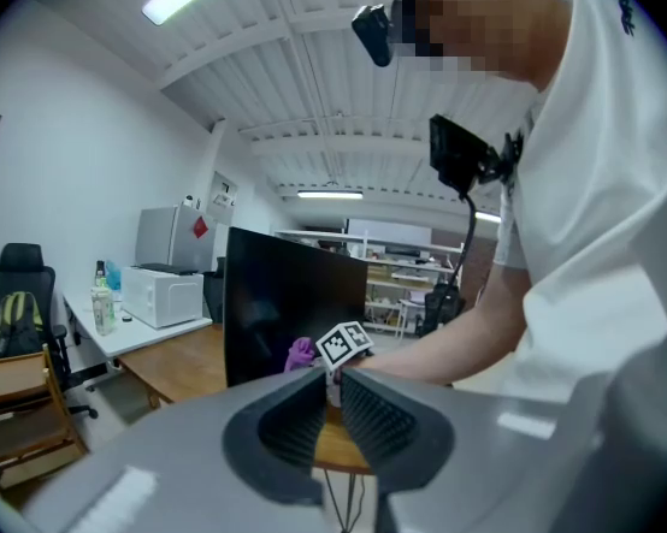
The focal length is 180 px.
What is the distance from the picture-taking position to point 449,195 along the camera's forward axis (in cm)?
304.1

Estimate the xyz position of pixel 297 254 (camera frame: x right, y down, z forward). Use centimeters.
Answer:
(-8.7, -3.0, 43.9)

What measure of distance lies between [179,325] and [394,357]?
0.977 metres

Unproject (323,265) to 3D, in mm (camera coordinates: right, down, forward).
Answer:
(-29, -4, 525)

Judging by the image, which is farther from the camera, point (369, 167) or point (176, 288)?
point (369, 167)

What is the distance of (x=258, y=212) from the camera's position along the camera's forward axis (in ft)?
9.673

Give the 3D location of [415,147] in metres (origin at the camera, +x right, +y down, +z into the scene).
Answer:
(0.984, -1.423, 1.881)

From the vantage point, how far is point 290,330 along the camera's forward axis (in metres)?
0.420

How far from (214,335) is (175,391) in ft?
1.444

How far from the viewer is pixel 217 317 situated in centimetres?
115.8

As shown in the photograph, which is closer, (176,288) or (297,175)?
(176,288)

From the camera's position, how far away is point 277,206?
3.601 metres

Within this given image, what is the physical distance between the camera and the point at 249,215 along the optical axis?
2510 millimetres

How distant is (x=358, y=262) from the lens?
2.329 ft

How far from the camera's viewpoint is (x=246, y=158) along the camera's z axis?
2.168 m

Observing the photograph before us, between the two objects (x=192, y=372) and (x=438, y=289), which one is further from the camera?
(x=438, y=289)

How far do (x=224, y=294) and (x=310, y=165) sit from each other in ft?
9.951

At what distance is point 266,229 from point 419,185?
9.474 ft

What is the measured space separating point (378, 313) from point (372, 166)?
2.665 meters

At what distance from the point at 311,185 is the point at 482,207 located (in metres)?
3.467

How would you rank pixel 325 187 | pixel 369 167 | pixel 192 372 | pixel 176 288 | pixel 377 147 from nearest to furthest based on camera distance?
pixel 192 372
pixel 176 288
pixel 377 147
pixel 369 167
pixel 325 187

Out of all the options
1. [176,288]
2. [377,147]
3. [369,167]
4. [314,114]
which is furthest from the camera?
[369,167]

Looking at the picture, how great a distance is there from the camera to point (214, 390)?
39.8cm
